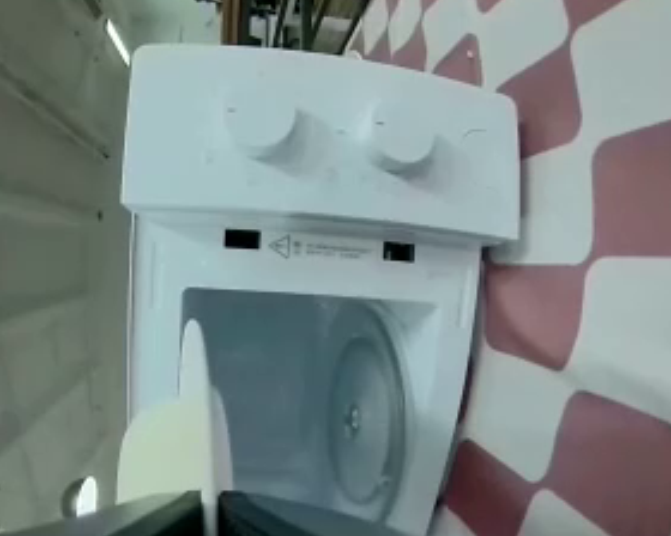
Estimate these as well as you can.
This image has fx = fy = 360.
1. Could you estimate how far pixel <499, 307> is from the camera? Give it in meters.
0.268 m
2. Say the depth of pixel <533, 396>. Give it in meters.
0.225 m
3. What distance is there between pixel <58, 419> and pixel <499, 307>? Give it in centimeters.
574.4 cm
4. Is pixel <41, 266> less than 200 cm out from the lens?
no
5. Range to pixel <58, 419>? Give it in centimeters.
382.9 cm
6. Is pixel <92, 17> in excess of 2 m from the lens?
yes
